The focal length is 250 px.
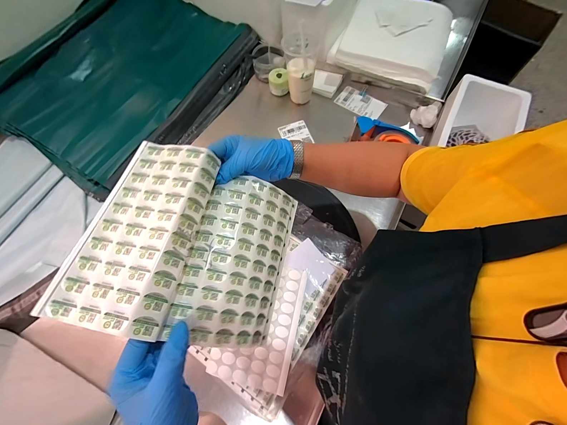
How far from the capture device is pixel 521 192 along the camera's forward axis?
0.663 feet

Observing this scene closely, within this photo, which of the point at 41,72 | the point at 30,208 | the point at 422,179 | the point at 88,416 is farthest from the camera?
the point at 41,72

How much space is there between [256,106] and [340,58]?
264 millimetres

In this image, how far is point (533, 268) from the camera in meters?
0.18

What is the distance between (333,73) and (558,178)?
0.67 m

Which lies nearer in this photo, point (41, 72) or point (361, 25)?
point (361, 25)

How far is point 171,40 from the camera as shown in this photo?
80.3cm

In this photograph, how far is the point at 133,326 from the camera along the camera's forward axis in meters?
0.21

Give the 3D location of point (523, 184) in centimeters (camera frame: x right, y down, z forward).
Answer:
(19.4, -2.3, 20.2)

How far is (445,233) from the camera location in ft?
0.81

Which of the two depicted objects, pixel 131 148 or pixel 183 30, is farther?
pixel 183 30

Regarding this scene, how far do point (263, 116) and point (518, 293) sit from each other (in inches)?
27.59

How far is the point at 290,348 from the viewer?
1.450ft

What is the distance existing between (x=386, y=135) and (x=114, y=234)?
0.56 metres

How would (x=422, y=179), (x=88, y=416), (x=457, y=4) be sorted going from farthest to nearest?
(x=457, y=4) > (x=88, y=416) > (x=422, y=179)

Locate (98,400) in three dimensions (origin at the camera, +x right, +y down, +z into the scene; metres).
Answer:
(-0.327, 0.332, 0.440)

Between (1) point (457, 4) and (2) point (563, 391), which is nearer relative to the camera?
(2) point (563, 391)

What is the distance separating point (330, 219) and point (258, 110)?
0.41 metres

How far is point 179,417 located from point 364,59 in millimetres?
767

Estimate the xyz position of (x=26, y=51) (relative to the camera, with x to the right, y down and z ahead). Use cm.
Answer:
(-74.1, -46.4, 72.0)

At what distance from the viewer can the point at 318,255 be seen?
19.74 inches

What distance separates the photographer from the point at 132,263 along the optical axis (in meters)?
0.24

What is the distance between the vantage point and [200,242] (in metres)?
0.29
